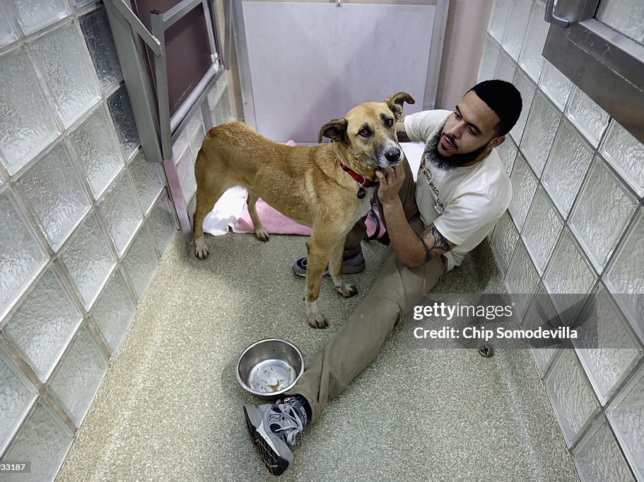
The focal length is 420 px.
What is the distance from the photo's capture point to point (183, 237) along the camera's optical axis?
2.01 meters

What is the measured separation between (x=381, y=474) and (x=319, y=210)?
0.87 m

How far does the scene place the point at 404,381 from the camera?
1.50m

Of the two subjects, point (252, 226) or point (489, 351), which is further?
point (252, 226)

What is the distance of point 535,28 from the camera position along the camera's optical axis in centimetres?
149

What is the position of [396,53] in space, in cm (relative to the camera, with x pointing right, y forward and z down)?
(45, 252, -113)

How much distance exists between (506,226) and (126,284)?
1485 mm

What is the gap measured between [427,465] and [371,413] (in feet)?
0.76

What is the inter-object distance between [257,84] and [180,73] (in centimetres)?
89

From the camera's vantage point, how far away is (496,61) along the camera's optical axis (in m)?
1.89

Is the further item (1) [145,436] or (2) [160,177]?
(2) [160,177]

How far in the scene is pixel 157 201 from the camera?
177 cm

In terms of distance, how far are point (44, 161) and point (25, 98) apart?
6.1 inches

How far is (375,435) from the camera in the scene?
135cm

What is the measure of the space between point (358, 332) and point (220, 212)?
42.8 inches

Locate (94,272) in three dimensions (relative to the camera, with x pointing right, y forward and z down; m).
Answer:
(-0.71, 1.33, 0.10)

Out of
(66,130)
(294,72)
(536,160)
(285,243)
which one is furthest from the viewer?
(294,72)

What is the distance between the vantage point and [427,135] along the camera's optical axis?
175cm

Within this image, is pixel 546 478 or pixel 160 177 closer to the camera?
pixel 546 478

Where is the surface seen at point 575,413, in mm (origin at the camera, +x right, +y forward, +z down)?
(736, 1207, 503)

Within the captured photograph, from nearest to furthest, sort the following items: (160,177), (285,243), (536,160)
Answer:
(536,160) → (160,177) → (285,243)

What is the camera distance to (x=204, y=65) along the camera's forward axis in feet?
7.03

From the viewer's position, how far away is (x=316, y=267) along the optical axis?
1560mm
